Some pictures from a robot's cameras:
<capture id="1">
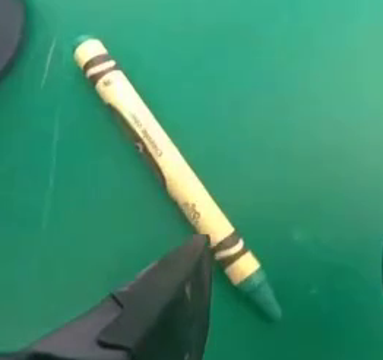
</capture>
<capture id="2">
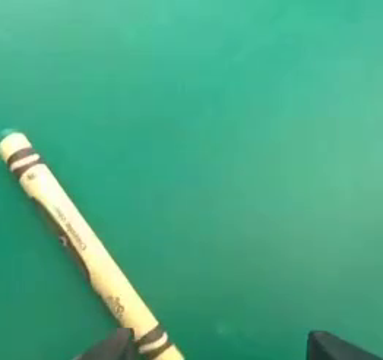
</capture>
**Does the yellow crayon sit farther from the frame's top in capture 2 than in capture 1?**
yes

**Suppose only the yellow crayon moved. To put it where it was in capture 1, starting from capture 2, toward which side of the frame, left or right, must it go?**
right

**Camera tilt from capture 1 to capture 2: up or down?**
up

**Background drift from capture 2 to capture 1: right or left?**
right

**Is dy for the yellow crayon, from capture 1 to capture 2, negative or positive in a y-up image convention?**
negative

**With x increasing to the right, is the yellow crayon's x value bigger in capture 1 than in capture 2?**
yes

